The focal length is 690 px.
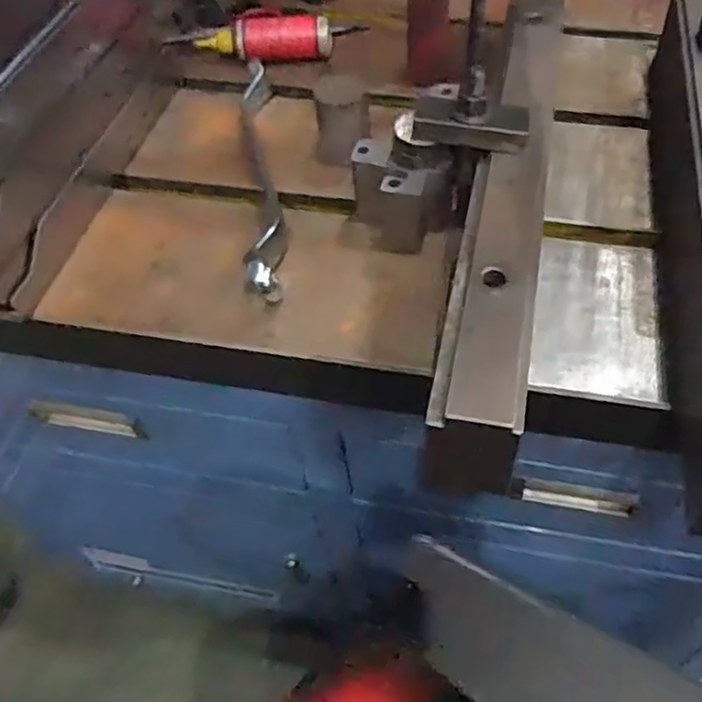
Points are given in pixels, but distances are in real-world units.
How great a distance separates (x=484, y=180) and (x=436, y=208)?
75mm

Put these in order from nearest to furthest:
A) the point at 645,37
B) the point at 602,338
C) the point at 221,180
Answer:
the point at 602,338
the point at 221,180
the point at 645,37

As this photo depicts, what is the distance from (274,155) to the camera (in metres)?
0.635

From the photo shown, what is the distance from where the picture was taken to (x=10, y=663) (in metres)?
1.200

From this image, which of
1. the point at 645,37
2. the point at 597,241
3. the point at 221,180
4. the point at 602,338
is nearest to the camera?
the point at 602,338

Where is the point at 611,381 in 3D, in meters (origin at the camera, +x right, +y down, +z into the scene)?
(0.171, 0.018, 0.438)

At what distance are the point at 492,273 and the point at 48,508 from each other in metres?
1.024

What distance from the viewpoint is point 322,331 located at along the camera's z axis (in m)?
0.490

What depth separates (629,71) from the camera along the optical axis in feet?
2.102

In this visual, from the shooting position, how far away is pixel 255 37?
2.201 feet

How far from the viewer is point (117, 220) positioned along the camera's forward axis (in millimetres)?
574

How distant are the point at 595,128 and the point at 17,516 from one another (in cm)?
105.3

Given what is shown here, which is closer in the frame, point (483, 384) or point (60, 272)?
point (483, 384)

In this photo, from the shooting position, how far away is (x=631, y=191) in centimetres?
54.1

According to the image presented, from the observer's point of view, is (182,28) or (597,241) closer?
(597,241)

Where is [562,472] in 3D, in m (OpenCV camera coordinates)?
(0.170, 0.093, 0.540)

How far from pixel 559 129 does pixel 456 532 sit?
395 mm

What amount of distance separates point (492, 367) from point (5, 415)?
3.002 feet

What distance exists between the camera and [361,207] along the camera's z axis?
1.729 feet

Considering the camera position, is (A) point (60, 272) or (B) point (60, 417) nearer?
(A) point (60, 272)

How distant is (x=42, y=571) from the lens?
1.227 metres

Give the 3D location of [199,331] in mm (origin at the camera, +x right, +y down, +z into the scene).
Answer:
(-102, -16, 486)

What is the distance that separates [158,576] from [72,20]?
79.6 cm
